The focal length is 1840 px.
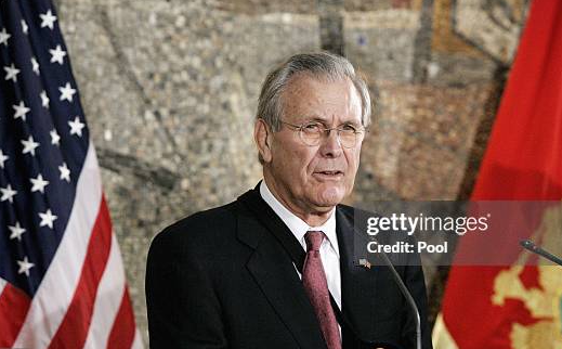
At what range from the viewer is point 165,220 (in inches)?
297

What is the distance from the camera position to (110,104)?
739 cm

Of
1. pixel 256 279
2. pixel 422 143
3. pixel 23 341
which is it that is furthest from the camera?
pixel 422 143

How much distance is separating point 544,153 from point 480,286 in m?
0.59

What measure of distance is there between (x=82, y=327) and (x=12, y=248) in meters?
0.37

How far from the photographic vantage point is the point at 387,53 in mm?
7740

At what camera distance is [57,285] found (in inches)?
257

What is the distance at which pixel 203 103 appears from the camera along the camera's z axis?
755 centimetres

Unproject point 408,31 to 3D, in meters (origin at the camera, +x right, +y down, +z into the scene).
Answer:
(0.54, -0.60, 7.76)

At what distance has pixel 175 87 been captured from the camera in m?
7.50

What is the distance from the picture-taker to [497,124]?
7.49m

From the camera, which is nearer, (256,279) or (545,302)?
(256,279)

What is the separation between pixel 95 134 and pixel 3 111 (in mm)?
800

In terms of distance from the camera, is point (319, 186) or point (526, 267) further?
point (526, 267)

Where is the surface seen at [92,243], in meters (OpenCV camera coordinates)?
(-0.69, 0.25, 6.73)

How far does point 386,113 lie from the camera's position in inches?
304

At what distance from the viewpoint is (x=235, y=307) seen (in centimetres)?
427

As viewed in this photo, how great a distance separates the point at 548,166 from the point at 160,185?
1.57 meters

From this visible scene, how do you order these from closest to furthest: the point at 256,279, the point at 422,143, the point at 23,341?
1. the point at 256,279
2. the point at 23,341
3. the point at 422,143

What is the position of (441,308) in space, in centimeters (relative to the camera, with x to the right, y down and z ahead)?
(66, 55, 762)

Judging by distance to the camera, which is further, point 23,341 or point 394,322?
point 23,341

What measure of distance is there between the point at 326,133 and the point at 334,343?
54cm

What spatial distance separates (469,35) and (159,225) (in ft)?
5.06
